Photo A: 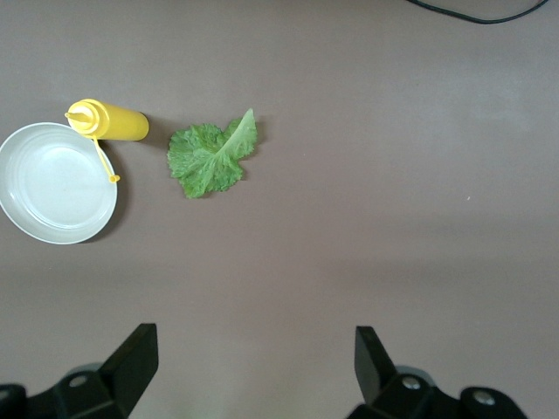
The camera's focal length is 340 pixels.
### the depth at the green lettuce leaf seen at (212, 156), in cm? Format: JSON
{"estimate_cm": 53.5}

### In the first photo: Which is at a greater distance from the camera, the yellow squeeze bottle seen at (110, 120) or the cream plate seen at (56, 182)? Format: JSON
{"estimate": "cream plate"}

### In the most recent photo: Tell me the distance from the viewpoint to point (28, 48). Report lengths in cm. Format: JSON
{"estimate_cm": 52.8}

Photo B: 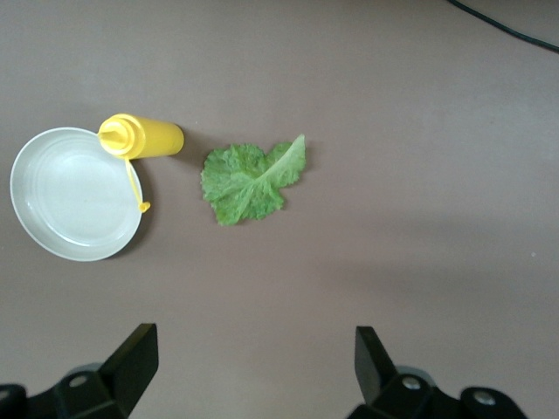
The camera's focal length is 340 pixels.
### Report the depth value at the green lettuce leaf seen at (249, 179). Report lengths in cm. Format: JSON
{"estimate_cm": 47.5}

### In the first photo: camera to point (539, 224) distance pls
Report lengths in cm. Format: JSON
{"estimate_cm": 57.1}

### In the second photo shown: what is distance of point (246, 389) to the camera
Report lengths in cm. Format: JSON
{"estimate_cm": 56.8}

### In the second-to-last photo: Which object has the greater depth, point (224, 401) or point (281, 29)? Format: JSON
{"estimate": "point (224, 401)"}

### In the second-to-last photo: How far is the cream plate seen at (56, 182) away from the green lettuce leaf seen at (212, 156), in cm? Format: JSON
{"estimate_cm": 27.3}

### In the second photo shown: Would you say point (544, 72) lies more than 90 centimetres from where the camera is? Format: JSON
{"estimate": false}

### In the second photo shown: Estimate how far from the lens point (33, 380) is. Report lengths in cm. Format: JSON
{"estimate_cm": 59.0}

